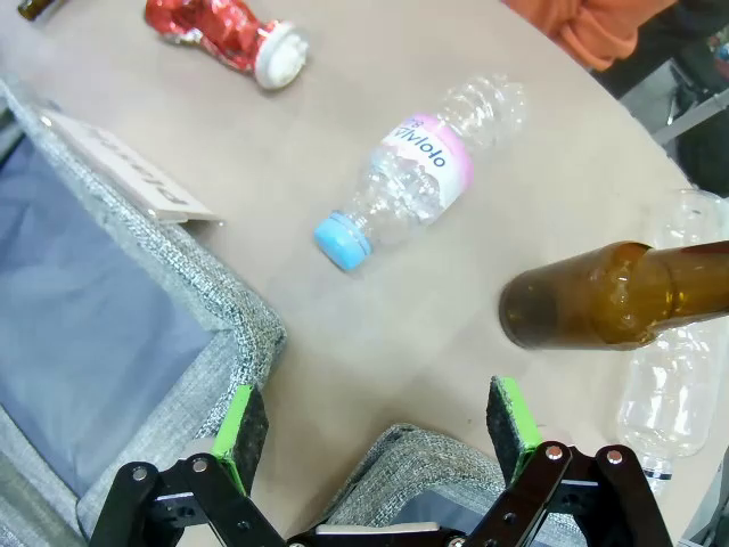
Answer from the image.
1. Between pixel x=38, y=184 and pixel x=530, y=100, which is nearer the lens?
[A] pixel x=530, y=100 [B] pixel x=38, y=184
B
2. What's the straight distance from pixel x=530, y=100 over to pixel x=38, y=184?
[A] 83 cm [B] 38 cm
B
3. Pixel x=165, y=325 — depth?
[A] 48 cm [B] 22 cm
B
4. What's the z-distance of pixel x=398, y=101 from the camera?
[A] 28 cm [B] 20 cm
A
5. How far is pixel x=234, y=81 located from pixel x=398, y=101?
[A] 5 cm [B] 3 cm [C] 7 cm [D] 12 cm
D
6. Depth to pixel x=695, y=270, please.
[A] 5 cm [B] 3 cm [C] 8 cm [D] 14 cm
D
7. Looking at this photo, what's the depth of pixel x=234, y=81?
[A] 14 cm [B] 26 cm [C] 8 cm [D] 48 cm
B
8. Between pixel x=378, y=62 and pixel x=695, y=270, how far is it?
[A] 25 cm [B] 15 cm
A
